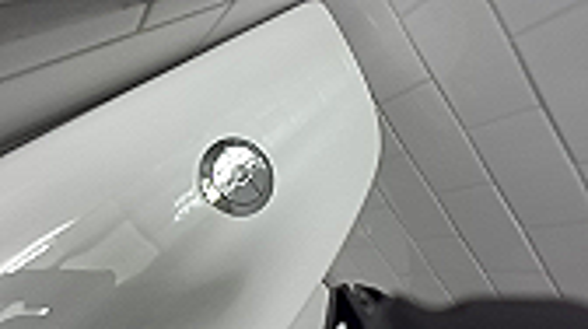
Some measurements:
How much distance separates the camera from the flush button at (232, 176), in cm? 22.6
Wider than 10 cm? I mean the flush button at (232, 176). no
